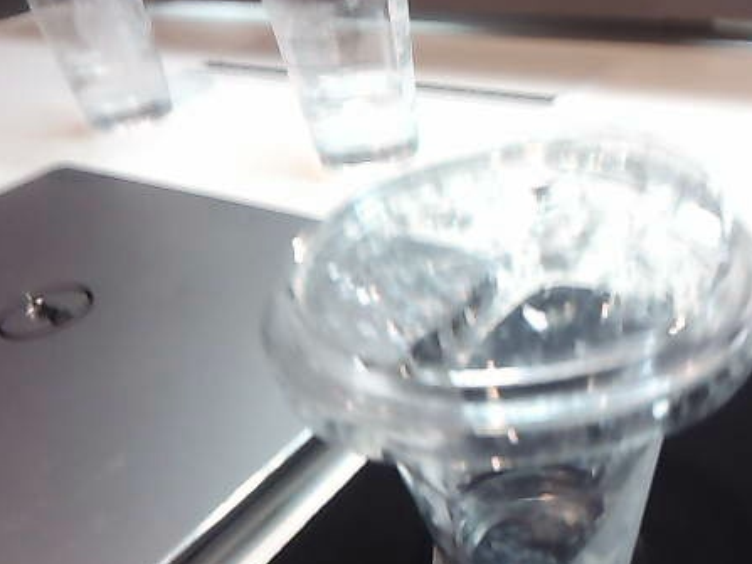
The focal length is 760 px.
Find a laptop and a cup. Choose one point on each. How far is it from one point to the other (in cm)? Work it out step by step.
Laptop: pixel (120, 426), depth ≈ 26.5 cm
Cup: pixel (340, 31), depth ≈ 41.2 cm
Difference in the image plane ≈ 20.9 cm
Depth difference = 41.2 - 26.5 = 14.7 cm
Straight-line distance = √(difference in the image plane² + depth difference²) = √(20.9² + 14.7²) = 25.6 cm
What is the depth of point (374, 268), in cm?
14.3
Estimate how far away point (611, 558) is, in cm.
14.2
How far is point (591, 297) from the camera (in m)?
0.127
